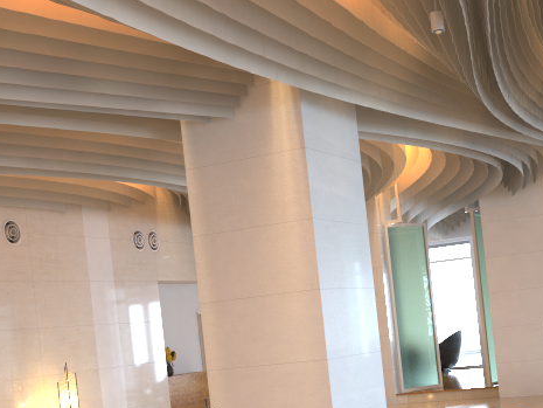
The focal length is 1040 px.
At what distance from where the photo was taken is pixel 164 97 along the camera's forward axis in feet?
29.5

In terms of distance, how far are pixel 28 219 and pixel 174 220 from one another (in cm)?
361

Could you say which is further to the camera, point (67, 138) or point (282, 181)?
point (67, 138)

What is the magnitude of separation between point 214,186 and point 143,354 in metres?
7.12

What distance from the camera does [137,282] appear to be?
16351mm

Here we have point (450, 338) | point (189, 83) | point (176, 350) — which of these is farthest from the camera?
point (450, 338)

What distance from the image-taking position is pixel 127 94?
8.76 meters

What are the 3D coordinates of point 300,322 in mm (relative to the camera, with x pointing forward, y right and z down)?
(9156, 258, 1045)

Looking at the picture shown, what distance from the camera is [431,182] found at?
1859 cm

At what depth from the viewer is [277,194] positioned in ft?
30.7

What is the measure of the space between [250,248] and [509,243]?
31.5 ft

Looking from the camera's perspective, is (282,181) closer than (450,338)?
Yes

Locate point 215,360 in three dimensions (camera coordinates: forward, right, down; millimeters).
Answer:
(9549, -521, 1447)

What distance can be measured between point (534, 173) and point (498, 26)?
896 centimetres

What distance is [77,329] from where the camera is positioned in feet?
48.9

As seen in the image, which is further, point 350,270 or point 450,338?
point 450,338

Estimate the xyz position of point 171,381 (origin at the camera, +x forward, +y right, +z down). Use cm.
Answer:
(1671, -163, 287)

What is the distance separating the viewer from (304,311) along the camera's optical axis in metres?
9.15

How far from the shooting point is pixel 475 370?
24.5 metres

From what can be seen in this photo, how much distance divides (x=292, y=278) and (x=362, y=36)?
2.16 metres

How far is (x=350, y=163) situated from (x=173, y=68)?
6.99ft

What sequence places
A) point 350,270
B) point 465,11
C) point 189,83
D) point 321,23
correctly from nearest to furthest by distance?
point 465,11, point 321,23, point 189,83, point 350,270

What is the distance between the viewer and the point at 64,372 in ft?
46.0
